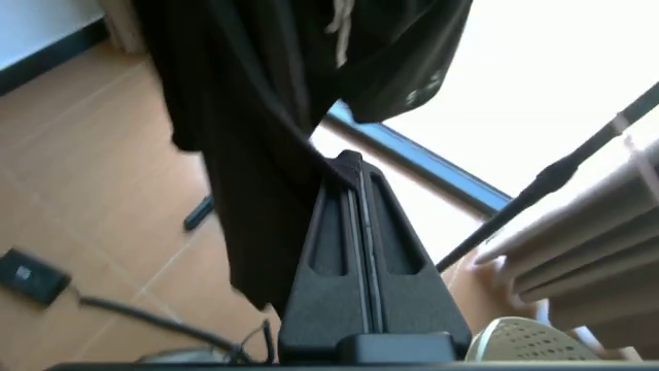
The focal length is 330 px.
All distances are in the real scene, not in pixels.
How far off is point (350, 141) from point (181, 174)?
708 mm

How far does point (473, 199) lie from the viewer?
1317 millimetres

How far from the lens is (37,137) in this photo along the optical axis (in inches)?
52.39

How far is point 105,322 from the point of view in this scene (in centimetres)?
103.6

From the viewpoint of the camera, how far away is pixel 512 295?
119.8 centimetres

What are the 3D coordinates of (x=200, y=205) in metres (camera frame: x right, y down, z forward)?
(-0.477, 0.070, 1.259)

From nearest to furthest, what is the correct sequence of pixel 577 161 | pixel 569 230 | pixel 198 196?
1. pixel 577 161
2. pixel 569 230
3. pixel 198 196

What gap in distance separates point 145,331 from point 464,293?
1.07 meters

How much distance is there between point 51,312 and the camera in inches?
40.51

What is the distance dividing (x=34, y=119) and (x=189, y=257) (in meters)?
0.92

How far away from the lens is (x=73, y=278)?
3.586ft

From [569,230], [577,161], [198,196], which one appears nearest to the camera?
[577,161]

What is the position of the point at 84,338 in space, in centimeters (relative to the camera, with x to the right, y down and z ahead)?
(-73.5, 46.1, 100.5)

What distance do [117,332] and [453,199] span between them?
1.27 meters

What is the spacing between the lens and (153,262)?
1.16m

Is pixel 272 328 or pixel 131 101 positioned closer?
pixel 272 328

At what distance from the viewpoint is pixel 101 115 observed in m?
1.42

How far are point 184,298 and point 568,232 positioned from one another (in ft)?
3.94

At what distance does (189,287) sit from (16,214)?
0.68 m

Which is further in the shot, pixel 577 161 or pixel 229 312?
pixel 229 312

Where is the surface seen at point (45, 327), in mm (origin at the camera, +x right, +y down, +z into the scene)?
(-855, 427, 1007)

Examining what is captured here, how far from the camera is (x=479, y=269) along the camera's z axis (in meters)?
1.23
